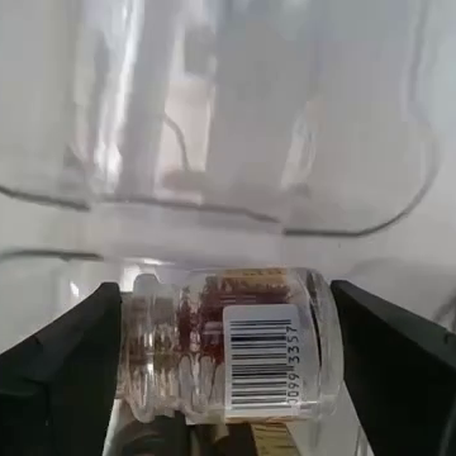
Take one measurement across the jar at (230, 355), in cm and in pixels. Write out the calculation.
Real size ~ 3.8 cm
Opposite edges: (230, 270), (230, 421)
Size in the image = 421 - 270 = 151 px
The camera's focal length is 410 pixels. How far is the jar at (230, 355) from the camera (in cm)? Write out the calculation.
Depth = focal length * real size / size in the image = 410 * 3.8 / 151 = 10.3 cm
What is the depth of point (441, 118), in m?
0.253
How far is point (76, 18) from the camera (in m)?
0.239
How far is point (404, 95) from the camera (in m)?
0.251
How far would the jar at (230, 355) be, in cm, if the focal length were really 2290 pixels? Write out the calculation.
Depth = focal length * real size / size in the image = 2290 * 3.8 / 151 = 57.6 cm
